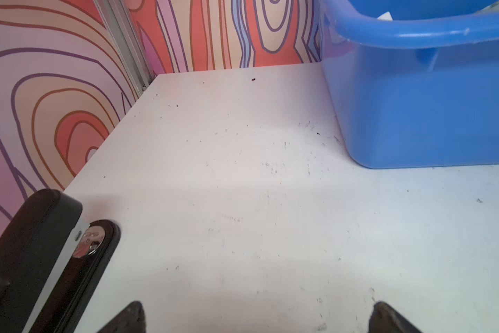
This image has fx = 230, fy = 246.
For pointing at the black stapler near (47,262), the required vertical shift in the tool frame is down.
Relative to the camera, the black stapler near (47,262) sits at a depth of 15.4 centimetres.
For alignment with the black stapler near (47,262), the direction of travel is left.
